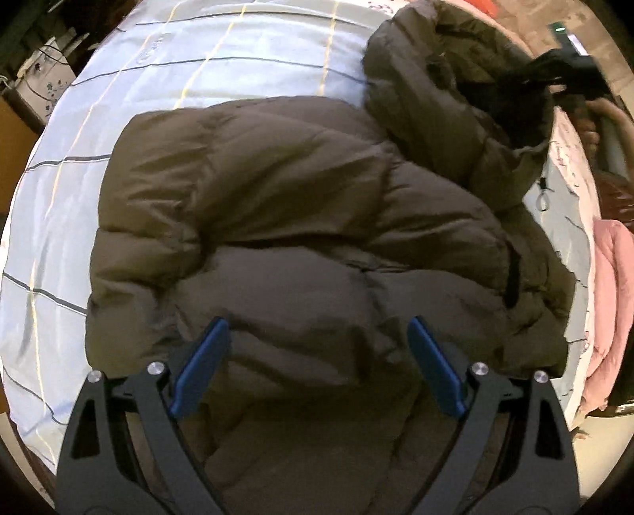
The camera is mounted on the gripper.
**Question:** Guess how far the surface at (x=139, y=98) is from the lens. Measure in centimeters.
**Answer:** Around 18.1 centimeters.

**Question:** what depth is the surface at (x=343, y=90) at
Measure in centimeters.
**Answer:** About 23.4 centimeters from the camera.

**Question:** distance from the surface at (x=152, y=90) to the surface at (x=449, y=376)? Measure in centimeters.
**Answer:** 35.3 centimeters or so.

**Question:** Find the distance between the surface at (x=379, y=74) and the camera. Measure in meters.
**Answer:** 0.218 meters or so.

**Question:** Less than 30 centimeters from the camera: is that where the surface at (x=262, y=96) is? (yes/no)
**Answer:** Yes.

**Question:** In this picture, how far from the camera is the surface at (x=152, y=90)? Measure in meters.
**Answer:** The surface at (x=152, y=90) sits about 0.186 meters away.

